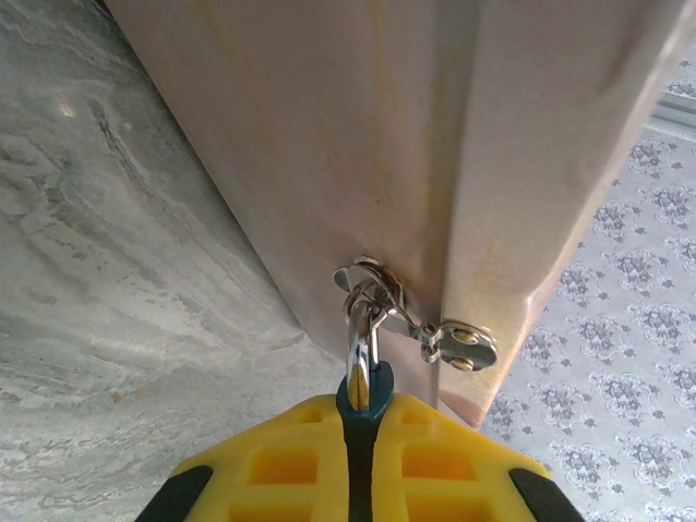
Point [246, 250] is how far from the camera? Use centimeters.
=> I'd say 14.9 centimeters.
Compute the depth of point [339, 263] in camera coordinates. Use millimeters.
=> Somewhere near 106 millimeters.
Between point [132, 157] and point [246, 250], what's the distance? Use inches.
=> It's about 2.2 inches.
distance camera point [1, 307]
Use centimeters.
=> The depth is 9.2 centimeters.
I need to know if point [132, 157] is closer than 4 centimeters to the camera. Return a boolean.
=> False
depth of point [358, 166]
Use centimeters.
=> Approximately 7.3 centimeters.
